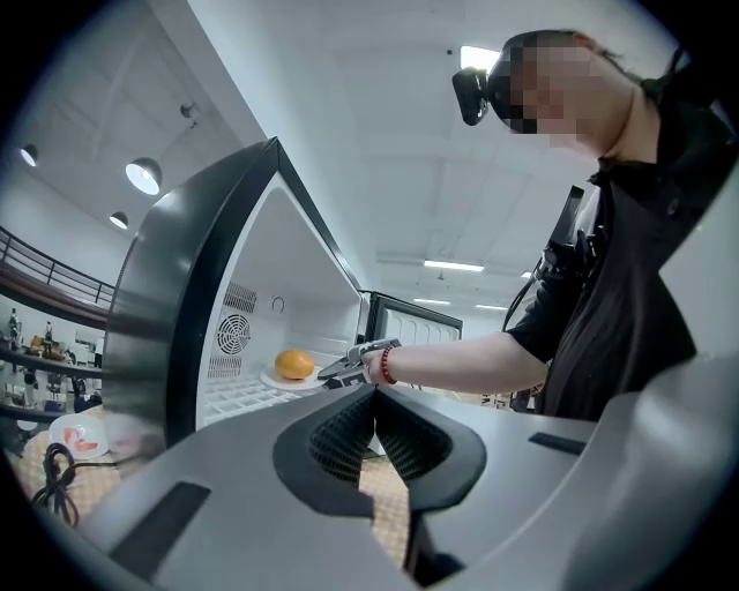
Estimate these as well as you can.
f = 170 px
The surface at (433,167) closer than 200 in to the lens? Yes
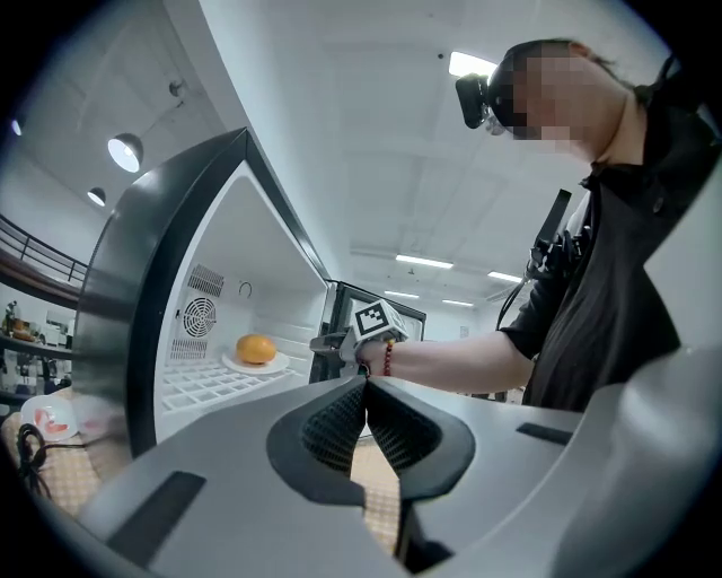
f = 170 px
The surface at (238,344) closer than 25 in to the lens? Yes
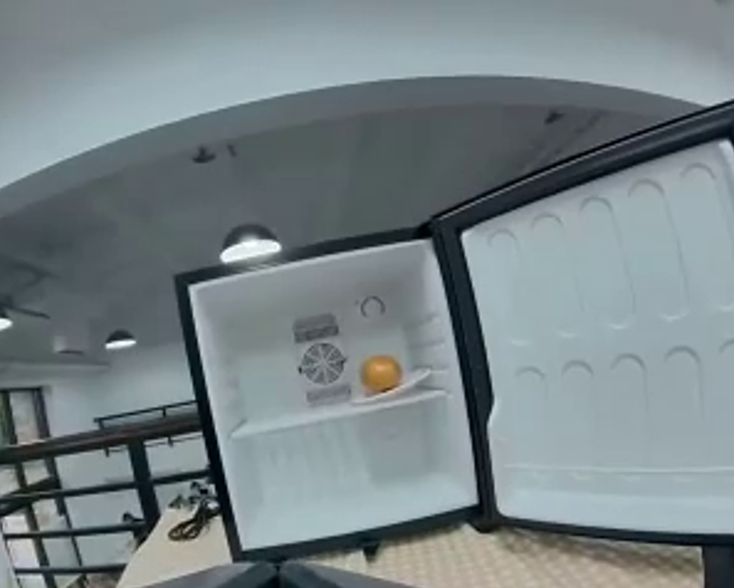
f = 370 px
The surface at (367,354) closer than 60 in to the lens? Yes
